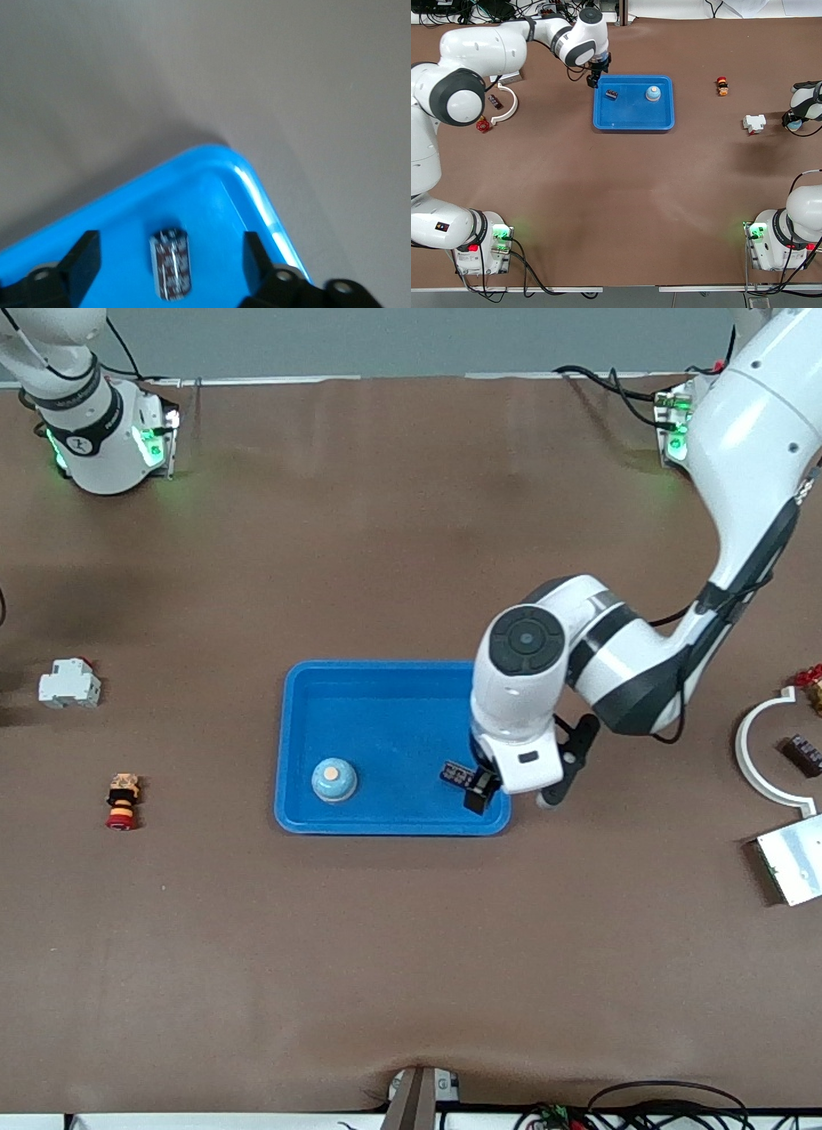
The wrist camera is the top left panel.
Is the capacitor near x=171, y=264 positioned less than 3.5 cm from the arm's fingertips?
no
